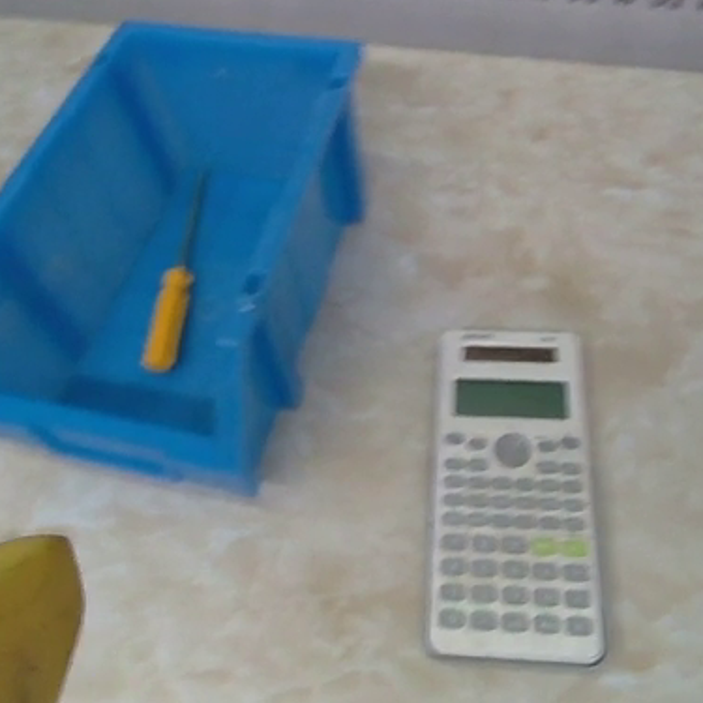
Question: Suppose a robot must pull the white calculator, not push it, so it ends up further off-centre in the image. Which side of the white calculator should the gripper hold, left or right?
1. right
2. left
Answer: 1

Question: Where should a text box go to avoid covering the white calculator, right or left?
1. right
2. left
Answer: 2

